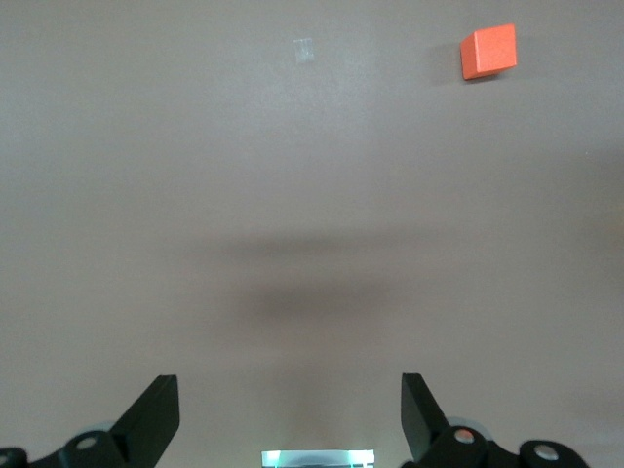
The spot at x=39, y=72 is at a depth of 0.52 metres.
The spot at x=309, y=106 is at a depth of 0.53 metres.
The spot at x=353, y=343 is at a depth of 0.61 metres.
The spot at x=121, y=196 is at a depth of 0.56 metres.
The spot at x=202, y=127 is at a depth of 0.54 metres.
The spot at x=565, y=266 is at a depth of 0.58 metres.
